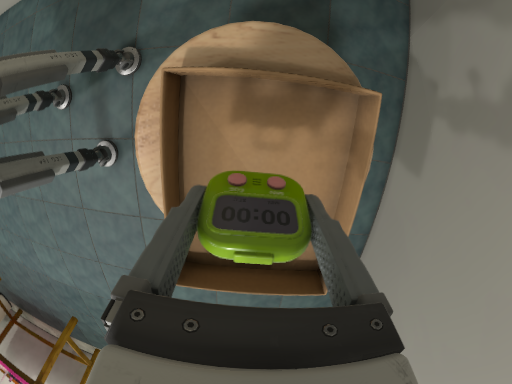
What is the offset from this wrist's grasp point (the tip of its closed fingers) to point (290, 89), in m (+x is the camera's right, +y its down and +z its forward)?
(0.036, -0.112, 0.050)

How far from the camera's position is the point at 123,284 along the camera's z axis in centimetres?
6.6

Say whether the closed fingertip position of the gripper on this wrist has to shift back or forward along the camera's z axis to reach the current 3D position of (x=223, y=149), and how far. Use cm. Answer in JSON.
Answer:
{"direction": "forward", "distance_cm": 7.6}

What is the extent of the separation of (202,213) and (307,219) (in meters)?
0.07

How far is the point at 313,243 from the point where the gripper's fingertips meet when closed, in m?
0.06

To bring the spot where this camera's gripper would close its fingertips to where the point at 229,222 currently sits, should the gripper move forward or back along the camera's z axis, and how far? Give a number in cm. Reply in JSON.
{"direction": "back", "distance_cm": 3.8}

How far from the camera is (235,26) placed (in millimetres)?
193

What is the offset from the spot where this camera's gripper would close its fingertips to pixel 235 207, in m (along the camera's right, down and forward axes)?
(-0.012, 0.004, -0.028)

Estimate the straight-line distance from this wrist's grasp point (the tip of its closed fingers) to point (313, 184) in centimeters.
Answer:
11.6

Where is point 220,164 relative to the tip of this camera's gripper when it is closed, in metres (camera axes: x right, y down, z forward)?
(-0.039, -0.037, 0.083)

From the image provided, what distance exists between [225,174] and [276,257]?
0.244ft

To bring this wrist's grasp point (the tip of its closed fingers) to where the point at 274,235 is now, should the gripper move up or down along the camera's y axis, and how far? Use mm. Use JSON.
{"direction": "down", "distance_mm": 18}

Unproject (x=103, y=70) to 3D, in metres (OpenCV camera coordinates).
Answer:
(-0.412, -0.328, 0.458)

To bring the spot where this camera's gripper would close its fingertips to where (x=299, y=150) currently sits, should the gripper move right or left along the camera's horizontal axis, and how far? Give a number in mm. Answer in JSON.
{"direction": "right", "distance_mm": 48}

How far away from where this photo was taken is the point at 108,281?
37.49 inches

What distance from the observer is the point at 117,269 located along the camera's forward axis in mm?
912

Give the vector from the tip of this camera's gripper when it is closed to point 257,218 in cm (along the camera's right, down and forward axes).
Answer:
(0.2, 1.0, -3.3)

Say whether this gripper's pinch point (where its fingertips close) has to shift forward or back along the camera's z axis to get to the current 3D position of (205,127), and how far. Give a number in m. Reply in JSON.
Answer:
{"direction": "forward", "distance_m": 0.066}

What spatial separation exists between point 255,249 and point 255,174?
67 millimetres

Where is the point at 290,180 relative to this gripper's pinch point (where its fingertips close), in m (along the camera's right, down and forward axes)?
(0.026, -0.015, 0.001)
